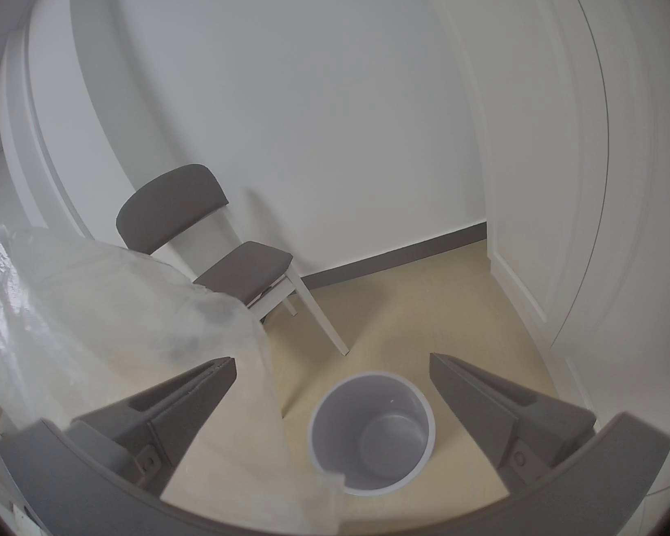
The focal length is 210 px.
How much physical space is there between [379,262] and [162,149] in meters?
1.097

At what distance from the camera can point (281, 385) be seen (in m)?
0.721

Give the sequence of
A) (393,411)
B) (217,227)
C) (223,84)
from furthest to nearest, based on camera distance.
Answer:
(217,227) > (223,84) > (393,411)

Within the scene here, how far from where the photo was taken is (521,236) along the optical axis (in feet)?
1.356

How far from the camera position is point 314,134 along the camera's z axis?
0.660 meters

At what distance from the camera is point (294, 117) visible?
2.054 ft

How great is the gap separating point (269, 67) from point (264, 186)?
450mm

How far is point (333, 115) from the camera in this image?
0.616 meters

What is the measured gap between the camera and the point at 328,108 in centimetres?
60.3

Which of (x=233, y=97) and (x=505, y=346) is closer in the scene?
(x=505, y=346)

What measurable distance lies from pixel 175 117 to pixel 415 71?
945mm

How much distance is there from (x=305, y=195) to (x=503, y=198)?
0.675 m

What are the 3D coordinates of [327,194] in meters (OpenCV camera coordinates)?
(-0.029, -0.287, 0.800)

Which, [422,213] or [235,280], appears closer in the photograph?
[235,280]

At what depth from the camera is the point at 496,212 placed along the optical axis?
0.506 metres

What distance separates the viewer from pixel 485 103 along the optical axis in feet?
1.090

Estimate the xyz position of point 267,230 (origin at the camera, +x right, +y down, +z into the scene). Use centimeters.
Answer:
(-30.4, -16.7, 91.9)

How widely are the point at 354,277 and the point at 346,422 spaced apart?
2.231 feet

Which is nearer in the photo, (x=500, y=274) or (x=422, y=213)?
(x=500, y=274)

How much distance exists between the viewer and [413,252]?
0.919 m

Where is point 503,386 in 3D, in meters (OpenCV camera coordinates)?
(0.057, 0.041, 0.055)

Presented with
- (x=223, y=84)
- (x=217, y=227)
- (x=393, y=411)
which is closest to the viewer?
(x=393, y=411)

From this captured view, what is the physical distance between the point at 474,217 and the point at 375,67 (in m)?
0.698
